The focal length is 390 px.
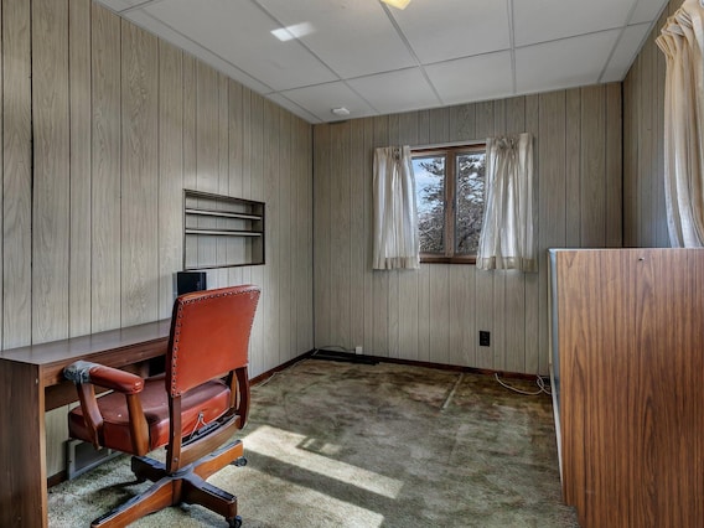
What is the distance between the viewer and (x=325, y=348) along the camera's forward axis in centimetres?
431

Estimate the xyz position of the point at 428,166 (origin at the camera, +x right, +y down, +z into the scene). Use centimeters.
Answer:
(77, -97, 383)

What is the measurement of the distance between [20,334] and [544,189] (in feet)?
12.2

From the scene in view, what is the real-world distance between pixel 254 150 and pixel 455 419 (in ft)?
8.96

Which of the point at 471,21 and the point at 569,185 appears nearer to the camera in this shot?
the point at 471,21

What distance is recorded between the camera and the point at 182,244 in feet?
9.12

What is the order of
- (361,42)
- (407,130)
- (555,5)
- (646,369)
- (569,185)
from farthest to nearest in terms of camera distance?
(407,130)
(569,185)
(361,42)
(555,5)
(646,369)

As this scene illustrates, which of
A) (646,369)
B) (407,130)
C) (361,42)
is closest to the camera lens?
(646,369)

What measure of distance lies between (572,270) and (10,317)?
8.27 feet

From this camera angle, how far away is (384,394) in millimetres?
3135

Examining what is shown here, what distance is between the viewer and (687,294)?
4.49 ft

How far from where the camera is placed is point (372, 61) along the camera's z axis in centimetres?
282

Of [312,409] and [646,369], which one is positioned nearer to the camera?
[646,369]

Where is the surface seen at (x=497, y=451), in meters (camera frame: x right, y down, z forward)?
(0.85, 1.09, 2.22)

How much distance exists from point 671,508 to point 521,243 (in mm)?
2263

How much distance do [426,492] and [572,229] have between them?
2.50 meters

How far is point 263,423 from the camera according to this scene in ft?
8.74

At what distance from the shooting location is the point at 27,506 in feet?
5.29

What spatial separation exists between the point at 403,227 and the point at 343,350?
1484 millimetres

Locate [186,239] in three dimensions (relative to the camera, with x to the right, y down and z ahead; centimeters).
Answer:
(-121, -18, 291)

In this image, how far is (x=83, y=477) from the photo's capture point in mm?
2082

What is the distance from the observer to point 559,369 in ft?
5.05

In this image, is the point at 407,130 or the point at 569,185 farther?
the point at 407,130
